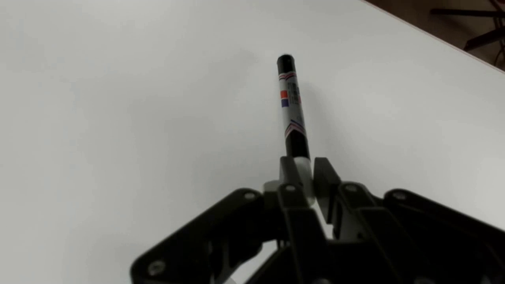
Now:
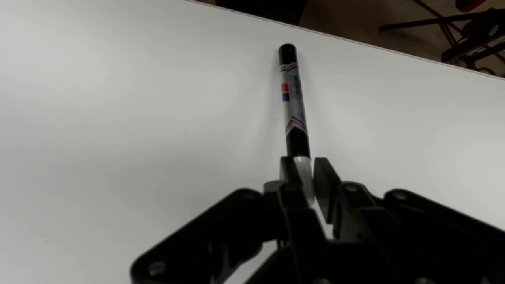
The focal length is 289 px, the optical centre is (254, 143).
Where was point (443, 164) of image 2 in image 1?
[412, 129]
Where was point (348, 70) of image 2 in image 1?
[352, 28]
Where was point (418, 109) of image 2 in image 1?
[405, 76]
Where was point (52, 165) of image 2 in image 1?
[93, 57]
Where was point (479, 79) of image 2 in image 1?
[469, 61]
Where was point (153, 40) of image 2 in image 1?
out of view
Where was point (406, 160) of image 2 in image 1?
[382, 118]
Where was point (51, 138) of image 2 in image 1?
[96, 35]
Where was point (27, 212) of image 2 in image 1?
[70, 90]
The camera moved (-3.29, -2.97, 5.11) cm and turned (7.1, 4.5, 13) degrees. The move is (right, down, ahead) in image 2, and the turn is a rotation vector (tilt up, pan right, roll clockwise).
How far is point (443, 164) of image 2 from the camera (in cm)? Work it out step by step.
Match in image 1: (412, 129)
Lens distortion: small
Corrected for the turn = (412, 129) rotated by (-7.1, -4.5, -13) degrees = (380, 133)
Disparity in x = 380 − 443 = -63 px
Pixels from centre = 380 − 254 = 126 px
Depth = (focal length × move right − pixels from centre × move ahead) ÷ disparity = (289 × (-3.29) − 126 × 5.11) ÷ (-63) = (-950.81 − 643.86) ÷ (-63) = -1594.67 ÷ (-63) = 25.3 cm
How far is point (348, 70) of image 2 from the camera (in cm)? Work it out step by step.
Match in image 1: (352, 28)
Lens distortion: small
Corrected for the turn = (352, 28) rotated by (-7.1, -4.5, -13) degrees = (301, 54)
Disparity in x = 301 − 348 = -47 px
Pixels from centre = 301 − 254 = 47 px
Depth = (focal length × move right − pixels from centre × move ahead) ÷ disparity = (289 × (-3.29) − 47 × 5.11) ÷ (-47) = (-950.81 − 240.17) ÷ (-47) = -1190.98 ÷ (-47) = 25.3 cm
